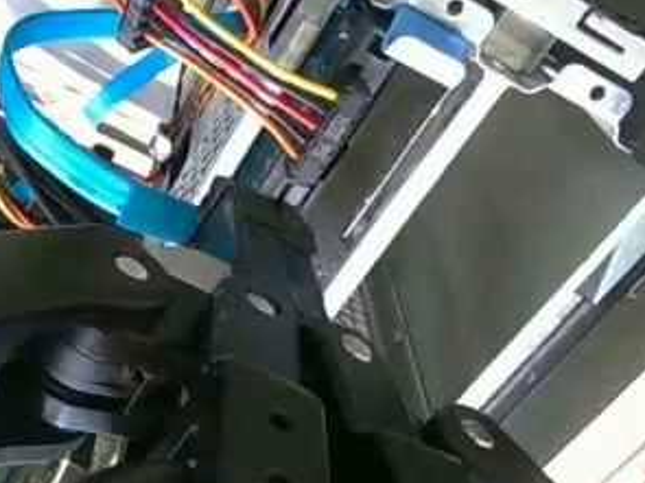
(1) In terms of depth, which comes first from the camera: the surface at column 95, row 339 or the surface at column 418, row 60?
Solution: Pretty sure it's the surface at column 95, row 339.
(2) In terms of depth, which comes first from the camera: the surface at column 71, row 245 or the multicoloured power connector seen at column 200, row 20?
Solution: Pretty sure it's the surface at column 71, row 245.
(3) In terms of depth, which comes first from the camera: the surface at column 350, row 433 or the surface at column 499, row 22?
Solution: Pretty sure it's the surface at column 350, row 433.
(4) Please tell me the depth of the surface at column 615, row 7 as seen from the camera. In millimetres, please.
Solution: It's 163 millimetres away.
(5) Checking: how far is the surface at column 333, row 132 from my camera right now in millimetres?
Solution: Looks like 182 millimetres.
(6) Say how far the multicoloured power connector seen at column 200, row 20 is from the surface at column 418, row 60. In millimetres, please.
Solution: ~45 millimetres
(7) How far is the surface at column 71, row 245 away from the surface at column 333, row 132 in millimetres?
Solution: That's roughly 82 millimetres.
